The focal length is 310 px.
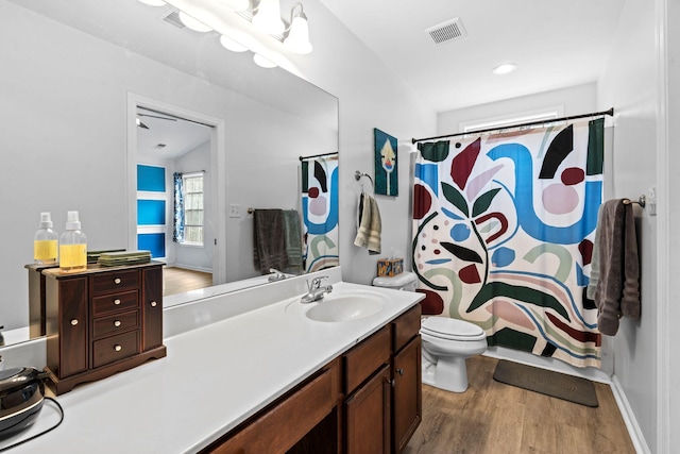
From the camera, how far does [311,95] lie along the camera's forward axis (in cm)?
179

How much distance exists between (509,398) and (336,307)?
1.46 m

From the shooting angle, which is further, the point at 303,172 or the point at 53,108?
the point at 303,172

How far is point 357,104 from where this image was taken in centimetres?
219

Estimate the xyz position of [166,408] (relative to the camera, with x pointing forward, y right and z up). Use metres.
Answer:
(0.69, -0.38, -0.40)

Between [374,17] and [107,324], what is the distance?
6.99ft

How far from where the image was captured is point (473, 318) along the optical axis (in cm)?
274

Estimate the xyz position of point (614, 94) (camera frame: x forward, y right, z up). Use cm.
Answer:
(217, 190, 92)

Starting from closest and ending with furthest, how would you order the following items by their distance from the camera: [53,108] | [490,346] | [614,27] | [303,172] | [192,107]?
[53,108]
[192,107]
[303,172]
[614,27]
[490,346]

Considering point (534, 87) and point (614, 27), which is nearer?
point (614, 27)

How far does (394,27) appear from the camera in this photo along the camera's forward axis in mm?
2092

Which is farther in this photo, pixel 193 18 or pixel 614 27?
pixel 614 27

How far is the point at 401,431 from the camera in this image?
1.47m

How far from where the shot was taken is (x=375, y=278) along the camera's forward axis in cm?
237

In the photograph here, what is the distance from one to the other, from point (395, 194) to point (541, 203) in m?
1.13

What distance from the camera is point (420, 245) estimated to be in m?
2.95

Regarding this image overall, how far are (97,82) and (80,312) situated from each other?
2.18 feet

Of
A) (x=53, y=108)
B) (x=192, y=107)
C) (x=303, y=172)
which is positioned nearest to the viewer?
(x=53, y=108)

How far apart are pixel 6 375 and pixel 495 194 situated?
2.89 meters

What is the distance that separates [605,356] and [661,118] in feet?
6.07

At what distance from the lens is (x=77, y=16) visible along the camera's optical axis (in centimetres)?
91

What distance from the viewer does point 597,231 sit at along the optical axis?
1956mm

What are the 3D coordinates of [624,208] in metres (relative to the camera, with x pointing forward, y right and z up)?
(1.68, 1.52, 0.10)
